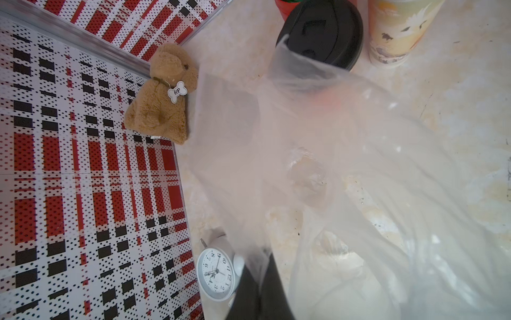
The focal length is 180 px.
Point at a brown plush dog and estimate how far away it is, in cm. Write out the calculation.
Pixel: (155, 117)
Edge pixels: (153, 135), (179, 46)
Size in the image = √((179 - 153)² + (135 - 46)²) = 93 px
Actual size ≈ 21.4 cm
Distance = focal length × actual size / size in the image = 180 × 21.4 / 93 = 41.4 cm
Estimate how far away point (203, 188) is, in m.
0.470
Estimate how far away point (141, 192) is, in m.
0.475
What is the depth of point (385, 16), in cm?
19.9
